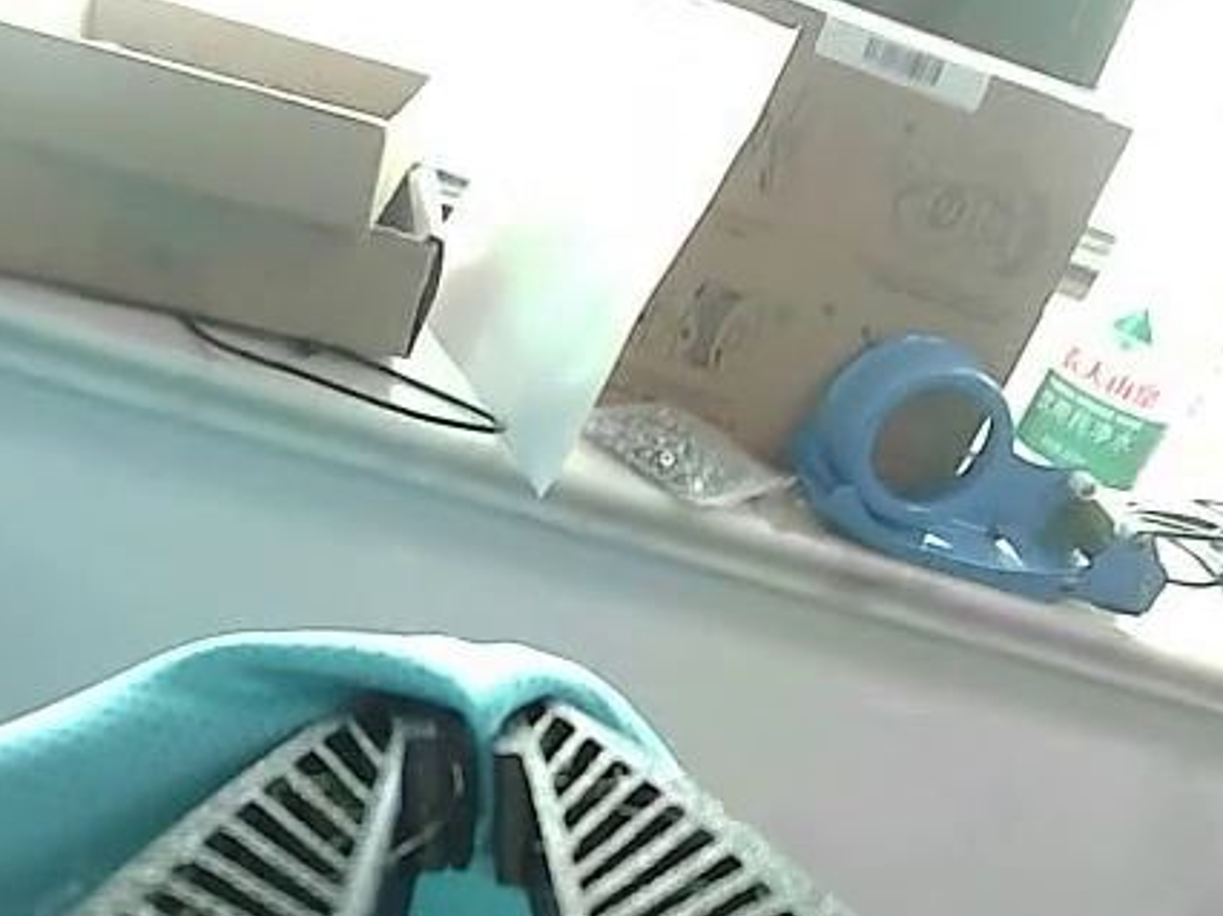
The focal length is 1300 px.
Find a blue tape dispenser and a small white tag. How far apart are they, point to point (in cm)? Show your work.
Blue tape dispenser: at (1020, 526), depth ≈ 57.7 cm
Small white tag: at (957, 84), depth ≈ 54.3 cm
Offset in the image plane ≈ 18.9 cm
Depth offset = 57.7 − 54.3 = 3.4 cm
Total distance = √(offset in the image plane² + depth offset²) = √(18.9² + 3.4²) = 19.2 cm
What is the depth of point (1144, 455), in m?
0.593
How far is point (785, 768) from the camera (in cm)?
59.0
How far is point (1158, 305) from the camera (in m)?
0.571
